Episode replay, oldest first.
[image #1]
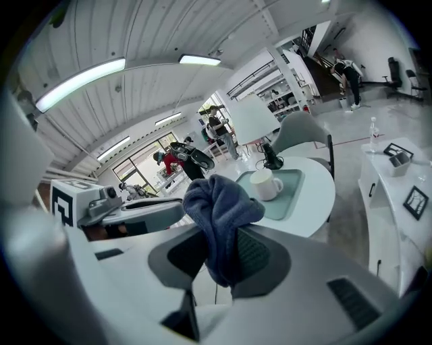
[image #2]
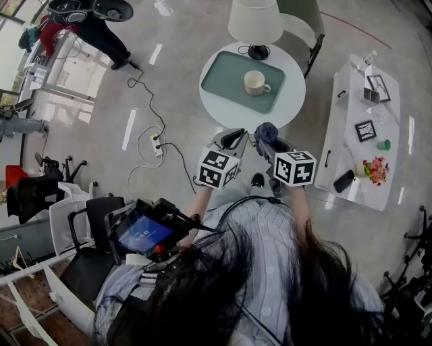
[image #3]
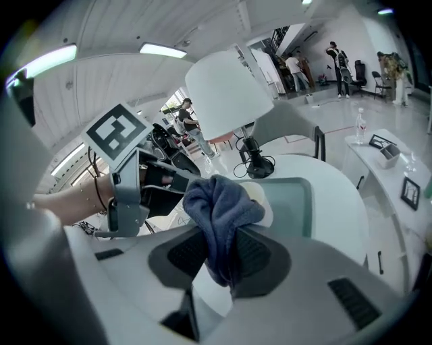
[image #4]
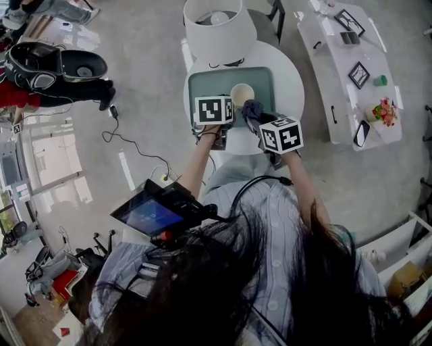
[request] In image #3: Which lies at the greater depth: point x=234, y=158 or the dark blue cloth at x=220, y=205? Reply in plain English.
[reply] Out of point x=234, y=158 and the dark blue cloth at x=220, y=205, the one further from the camera is point x=234, y=158.
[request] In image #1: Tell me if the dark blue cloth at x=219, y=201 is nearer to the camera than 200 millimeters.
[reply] yes
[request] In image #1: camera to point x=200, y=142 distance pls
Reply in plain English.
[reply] The camera sees point x=200, y=142 at a depth of 4729 millimeters.
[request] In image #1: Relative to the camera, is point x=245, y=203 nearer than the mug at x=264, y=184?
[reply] yes
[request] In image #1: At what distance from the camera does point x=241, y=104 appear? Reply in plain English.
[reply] From the lens, point x=241, y=104 is about 354 millimeters away.
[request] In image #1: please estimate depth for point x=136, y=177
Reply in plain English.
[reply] Point x=136, y=177 appears at a camera distance of 3591 millimeters.
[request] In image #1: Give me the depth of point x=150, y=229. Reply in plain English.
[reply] Along the camera's viewing axis, point x=150, y=229 is 91 millimeters out.
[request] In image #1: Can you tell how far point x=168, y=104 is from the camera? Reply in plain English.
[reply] Point x=168, y=104 lies at roughly 2936 millimeters from the camera.
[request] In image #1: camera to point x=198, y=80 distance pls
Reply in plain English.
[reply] The camera depth at point x=198, y=80 is 2523 millimeters.
